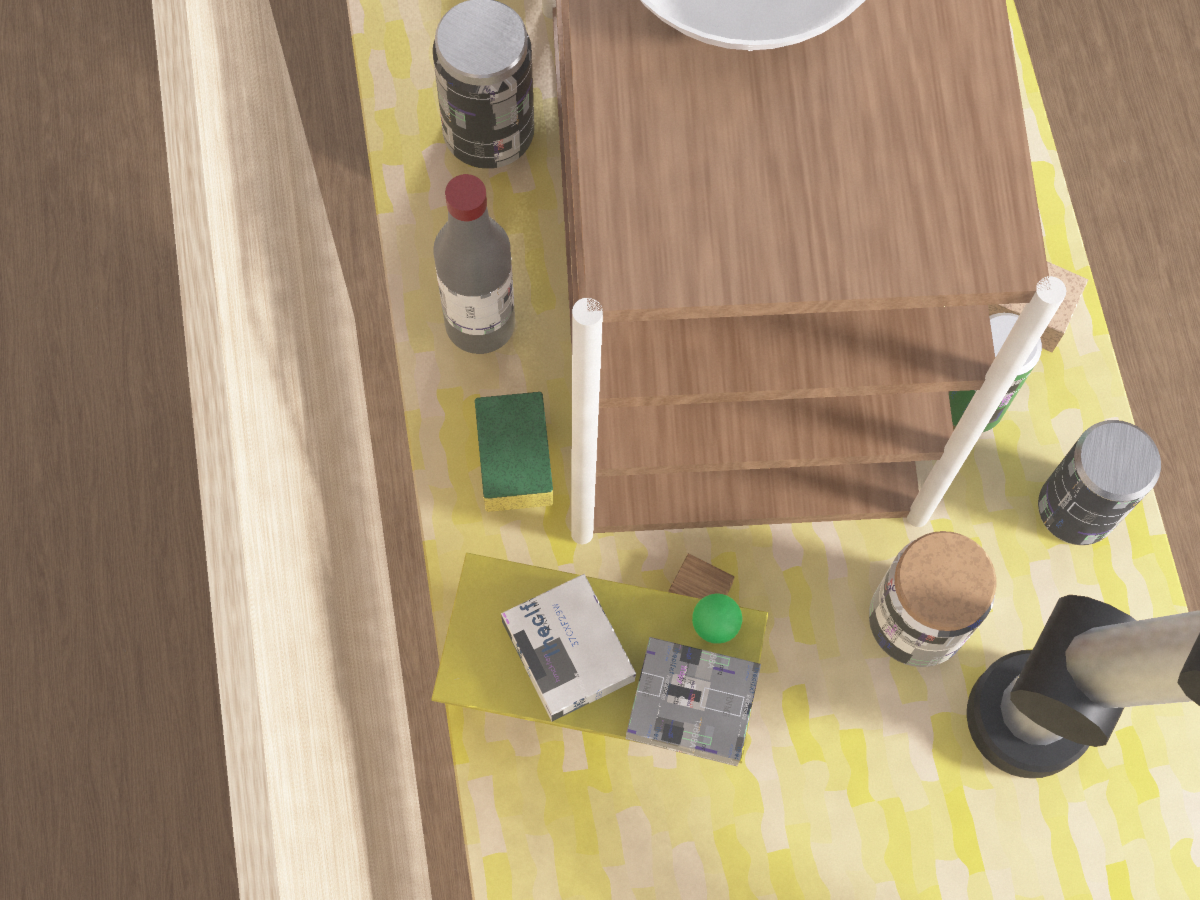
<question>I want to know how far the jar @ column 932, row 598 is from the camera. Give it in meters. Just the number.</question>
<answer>1.34</answer>
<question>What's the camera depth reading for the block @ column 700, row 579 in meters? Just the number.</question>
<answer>1.44</answer>
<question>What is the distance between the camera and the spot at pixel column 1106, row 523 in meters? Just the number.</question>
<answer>1.42</answer>
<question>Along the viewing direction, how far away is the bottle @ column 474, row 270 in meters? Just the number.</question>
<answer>1.39</answer>
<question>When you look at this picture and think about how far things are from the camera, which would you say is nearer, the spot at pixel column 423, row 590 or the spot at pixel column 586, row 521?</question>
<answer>spot at pixel column 586, row 521</answer>
